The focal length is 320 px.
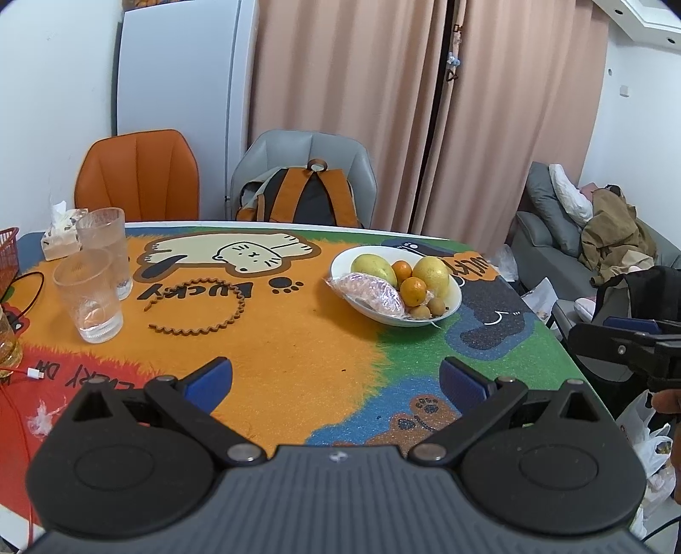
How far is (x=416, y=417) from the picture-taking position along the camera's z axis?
0.315 metres

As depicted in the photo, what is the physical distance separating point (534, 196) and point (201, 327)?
7.524 feet

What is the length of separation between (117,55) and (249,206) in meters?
0.911

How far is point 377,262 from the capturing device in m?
0.456

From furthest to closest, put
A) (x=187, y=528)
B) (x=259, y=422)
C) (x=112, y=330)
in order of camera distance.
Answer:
1. (x=112, y=330)
2. (x=259, y=422)
3. (x=187, y=528)

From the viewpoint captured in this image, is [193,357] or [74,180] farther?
[74,180]

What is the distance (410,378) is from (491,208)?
76.60 inches

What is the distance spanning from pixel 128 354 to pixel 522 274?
2210mm

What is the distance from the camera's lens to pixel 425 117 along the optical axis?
4.976 feet

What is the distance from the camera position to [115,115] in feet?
2.958

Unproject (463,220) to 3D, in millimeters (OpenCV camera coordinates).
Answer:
(833, -422, 1942)

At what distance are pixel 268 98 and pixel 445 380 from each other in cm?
165.0

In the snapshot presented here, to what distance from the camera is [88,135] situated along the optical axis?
773 mm

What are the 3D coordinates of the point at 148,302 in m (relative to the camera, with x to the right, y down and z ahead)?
(-0.275, 0.026, 0.403)

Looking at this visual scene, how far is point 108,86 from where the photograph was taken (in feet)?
2.633

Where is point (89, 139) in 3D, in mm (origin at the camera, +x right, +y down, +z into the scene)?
(-891, -520, 788)

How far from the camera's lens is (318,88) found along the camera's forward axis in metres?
1.408

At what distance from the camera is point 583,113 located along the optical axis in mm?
1614

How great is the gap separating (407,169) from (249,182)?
1083 mm

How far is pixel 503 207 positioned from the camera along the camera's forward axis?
1.952 meters

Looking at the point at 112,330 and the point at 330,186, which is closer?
the point at 112,330

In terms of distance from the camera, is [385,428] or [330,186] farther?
[330,186]

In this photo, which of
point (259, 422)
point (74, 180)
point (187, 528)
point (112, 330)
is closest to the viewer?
point (187, 528)
